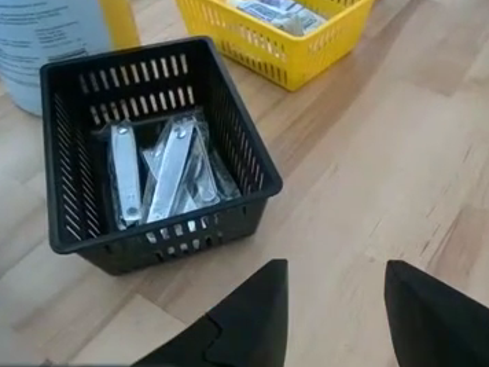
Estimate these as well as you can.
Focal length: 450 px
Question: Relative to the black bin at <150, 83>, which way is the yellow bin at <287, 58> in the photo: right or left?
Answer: Right

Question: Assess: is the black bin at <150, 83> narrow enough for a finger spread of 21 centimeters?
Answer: Yes

